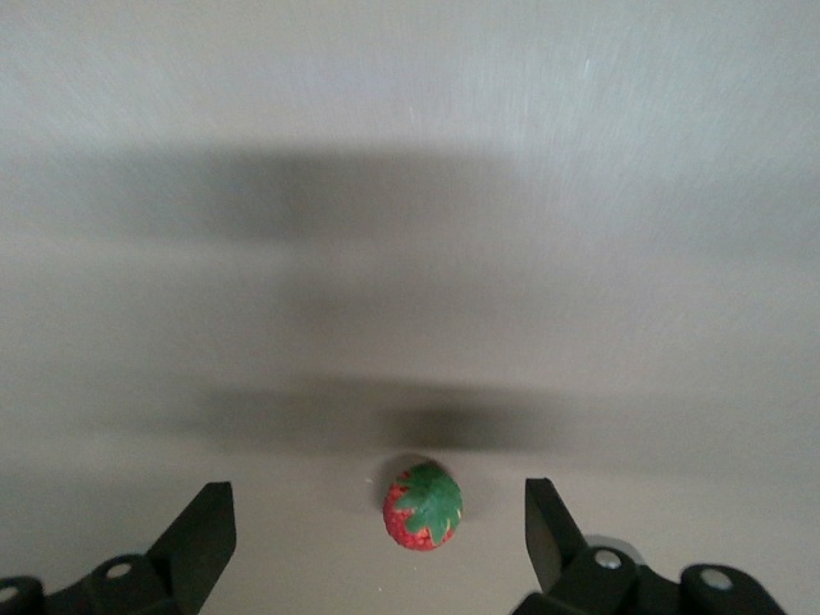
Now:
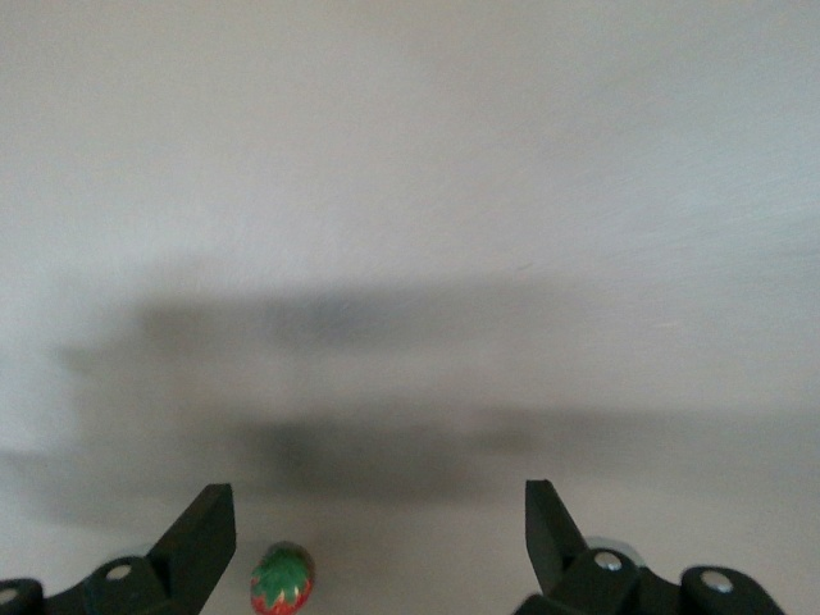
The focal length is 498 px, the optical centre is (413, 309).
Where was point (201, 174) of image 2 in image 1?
out of view
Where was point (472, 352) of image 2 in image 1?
out of view
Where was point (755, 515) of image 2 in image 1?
out of view
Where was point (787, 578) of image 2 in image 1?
out of view
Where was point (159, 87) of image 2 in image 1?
out of view
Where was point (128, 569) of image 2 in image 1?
on the gripper
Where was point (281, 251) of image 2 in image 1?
out of view
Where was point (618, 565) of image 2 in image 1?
on the gripper
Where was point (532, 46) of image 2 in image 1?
out of view
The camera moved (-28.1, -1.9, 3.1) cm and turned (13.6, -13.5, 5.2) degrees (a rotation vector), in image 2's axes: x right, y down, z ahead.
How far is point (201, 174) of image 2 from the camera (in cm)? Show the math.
Same point in image 1: out of view, so can't triangulate
Estimated depth ≈ 24.3 cm
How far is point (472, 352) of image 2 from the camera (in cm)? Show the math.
Same point in image 1: out of view, so can't triangulate
Estimated depth ≈ 22.0 cm
